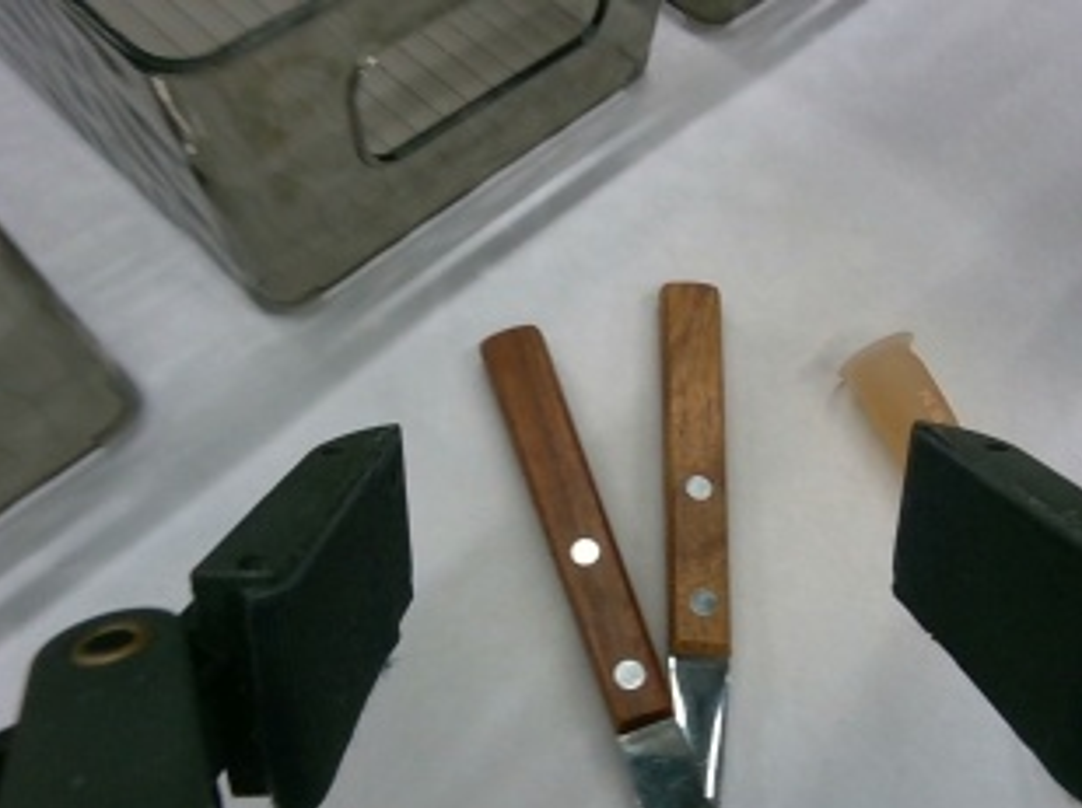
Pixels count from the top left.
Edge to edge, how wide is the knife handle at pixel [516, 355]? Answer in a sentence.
The knife handle at pixel [516, 355] has a width of 13 mm.

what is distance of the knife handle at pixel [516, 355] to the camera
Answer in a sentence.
From the viewpoint of this photo, the knife handle at pixel [516, 355] is 187 mm away.

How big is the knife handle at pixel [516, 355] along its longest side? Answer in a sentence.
Physically, the knife handle at pixel [516, 355] is about 95 mm in length.

